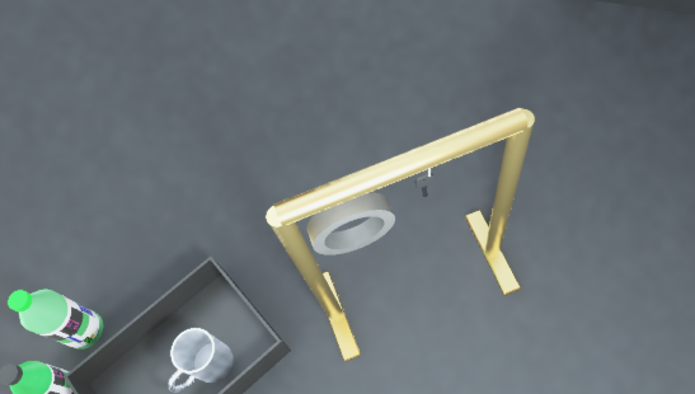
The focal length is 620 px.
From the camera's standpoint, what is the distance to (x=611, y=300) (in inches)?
40.74

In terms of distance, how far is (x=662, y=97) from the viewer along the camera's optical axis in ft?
3.88

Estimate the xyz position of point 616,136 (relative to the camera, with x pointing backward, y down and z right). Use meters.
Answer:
(-1.161, -0.114, 0.508)

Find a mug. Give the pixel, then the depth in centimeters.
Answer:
(196, 355), 108.2 centimeters

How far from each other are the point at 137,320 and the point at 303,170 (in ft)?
1.32

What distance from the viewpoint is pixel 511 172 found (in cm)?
79.0

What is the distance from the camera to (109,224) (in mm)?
1223

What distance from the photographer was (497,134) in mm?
687

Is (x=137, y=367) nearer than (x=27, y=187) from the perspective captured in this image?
Yes

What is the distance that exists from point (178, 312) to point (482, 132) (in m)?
0.69

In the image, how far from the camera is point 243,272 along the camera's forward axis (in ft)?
3.75

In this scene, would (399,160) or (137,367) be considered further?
(137,367)

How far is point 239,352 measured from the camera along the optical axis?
1.08 meters

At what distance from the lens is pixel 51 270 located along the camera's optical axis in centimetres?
119.7

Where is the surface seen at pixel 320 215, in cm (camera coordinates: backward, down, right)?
(-71.2, 2.1, -3.0)

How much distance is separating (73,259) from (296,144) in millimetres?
477

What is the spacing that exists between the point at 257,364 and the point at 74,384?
303mm
